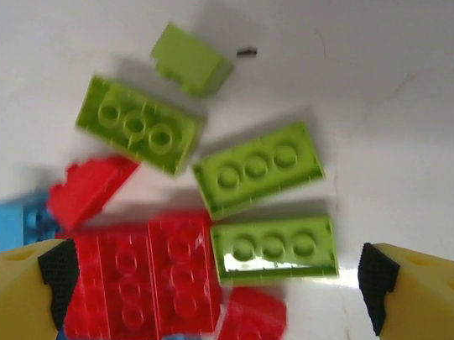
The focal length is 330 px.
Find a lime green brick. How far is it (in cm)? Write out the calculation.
Pixel: (186, 60)
Edges: (157, 42), (220, 85)
Apparent size = √((220 - 157)² + (85 - 42)²) = 76 px
True size ≈ 3.8 cm
Distance = focal length × true size / apparent size = 330 × 3.8 / 76 = 16.5 cm
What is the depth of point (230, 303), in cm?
17.1
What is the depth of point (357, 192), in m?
0.174
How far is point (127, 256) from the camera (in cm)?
18.4
